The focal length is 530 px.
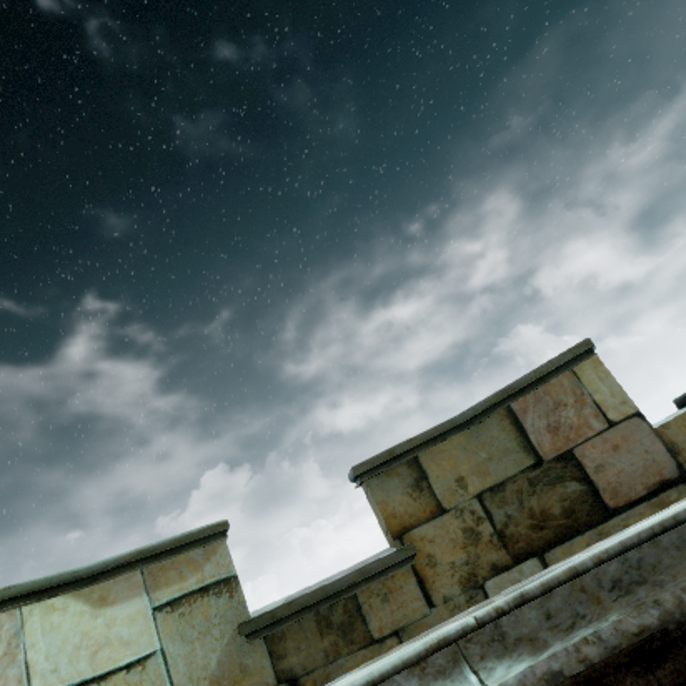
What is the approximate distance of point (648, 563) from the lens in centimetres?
174

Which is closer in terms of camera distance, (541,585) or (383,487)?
(541,585)

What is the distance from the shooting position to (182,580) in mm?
4112

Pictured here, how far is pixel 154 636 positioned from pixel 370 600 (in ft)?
5.44

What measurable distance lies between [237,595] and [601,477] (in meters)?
3.07

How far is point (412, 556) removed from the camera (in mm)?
4429

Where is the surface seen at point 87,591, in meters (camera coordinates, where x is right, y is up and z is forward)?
(-1.87, -1.83, 3.87)

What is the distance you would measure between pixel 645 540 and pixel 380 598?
2.99 m

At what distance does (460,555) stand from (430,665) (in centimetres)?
292

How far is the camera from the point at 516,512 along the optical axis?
4.47m

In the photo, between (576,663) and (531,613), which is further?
(531,613)

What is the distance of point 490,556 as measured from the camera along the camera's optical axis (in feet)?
14.3

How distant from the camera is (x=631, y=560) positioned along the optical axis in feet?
5.79

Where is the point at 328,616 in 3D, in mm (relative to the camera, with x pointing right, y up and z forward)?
(-113, -2194, 4208)

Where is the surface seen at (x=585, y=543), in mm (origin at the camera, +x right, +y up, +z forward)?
(1929, -1610, 4218)

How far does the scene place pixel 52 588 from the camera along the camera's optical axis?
3.74m

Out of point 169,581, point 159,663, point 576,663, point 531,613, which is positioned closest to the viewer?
point 576,663

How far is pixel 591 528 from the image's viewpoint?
13.9 feet

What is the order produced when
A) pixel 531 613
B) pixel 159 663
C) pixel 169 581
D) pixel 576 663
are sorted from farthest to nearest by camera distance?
pixel 169 581 → pixel 159 663 → pixel 531 613 → pixel 576 663

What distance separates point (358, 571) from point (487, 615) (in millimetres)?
2772

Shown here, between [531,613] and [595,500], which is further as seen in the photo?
[595,500]

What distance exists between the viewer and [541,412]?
4.63 metres

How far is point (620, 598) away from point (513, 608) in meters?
0.34
